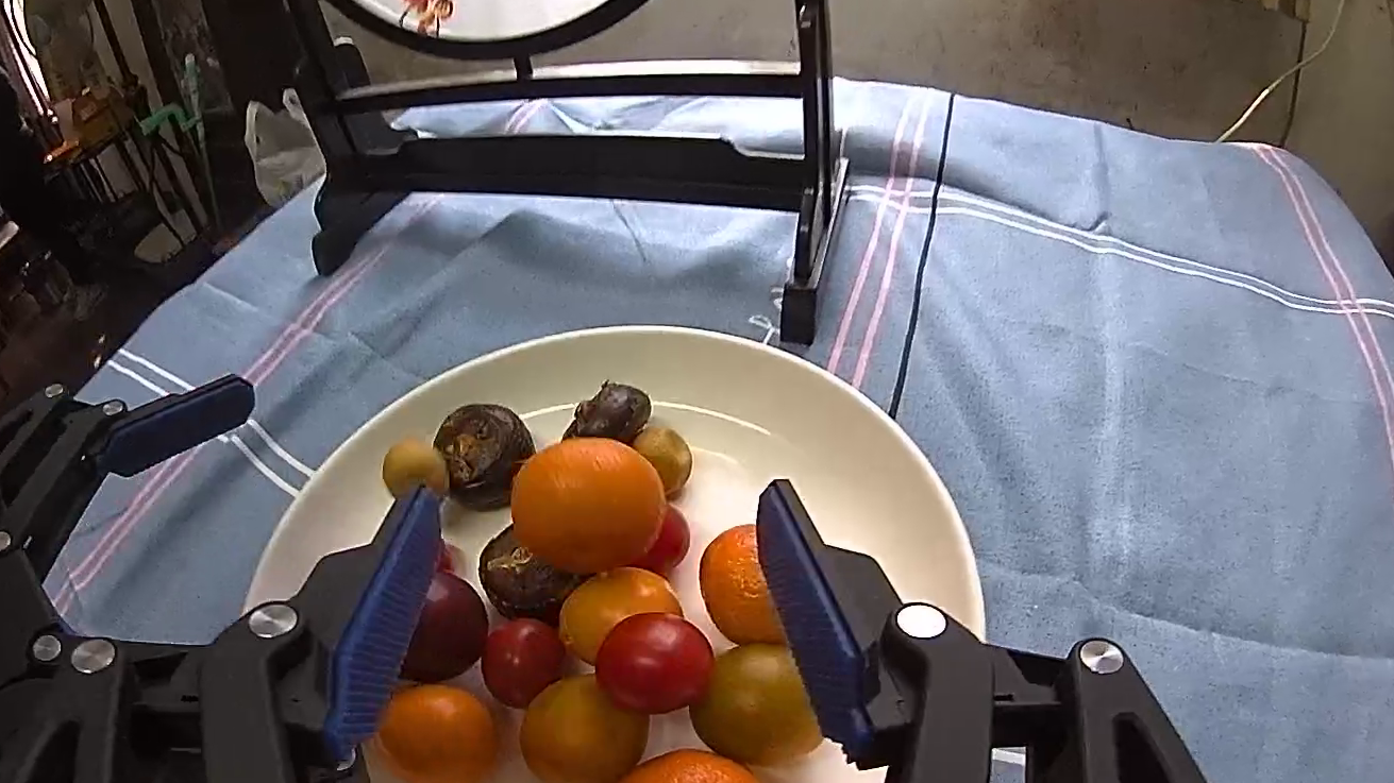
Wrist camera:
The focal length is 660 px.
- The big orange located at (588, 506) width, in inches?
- 1.9 inches
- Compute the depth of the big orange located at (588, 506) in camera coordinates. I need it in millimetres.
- 185 millimetres
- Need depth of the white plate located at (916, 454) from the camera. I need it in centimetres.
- 20.3 centimetres
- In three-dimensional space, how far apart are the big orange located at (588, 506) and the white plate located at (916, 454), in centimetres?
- 11.3 centimetres
